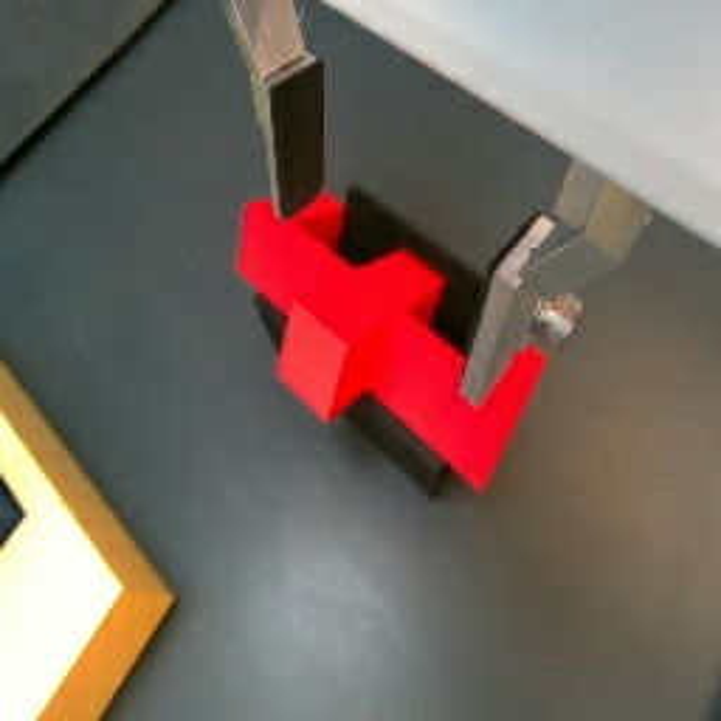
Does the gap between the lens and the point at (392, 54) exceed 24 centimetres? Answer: yes
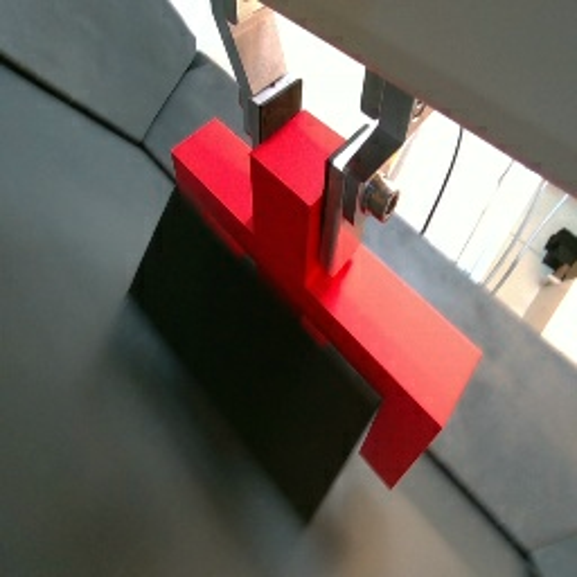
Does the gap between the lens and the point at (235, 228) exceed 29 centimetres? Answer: no
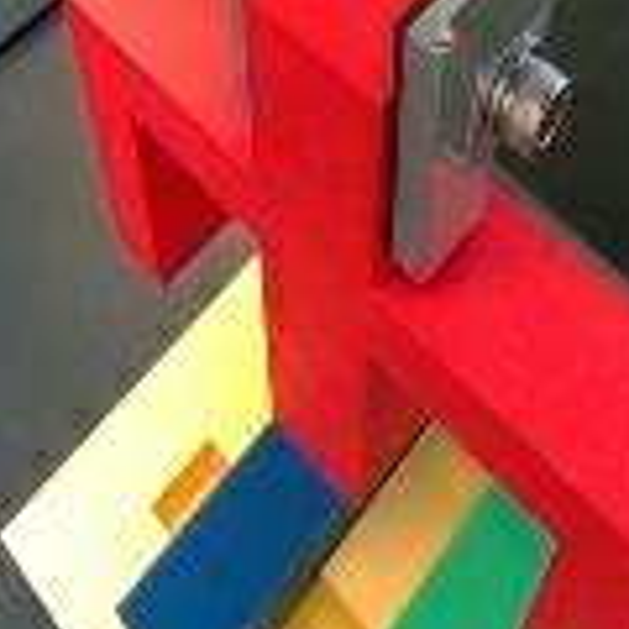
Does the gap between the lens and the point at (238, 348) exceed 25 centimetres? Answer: yes
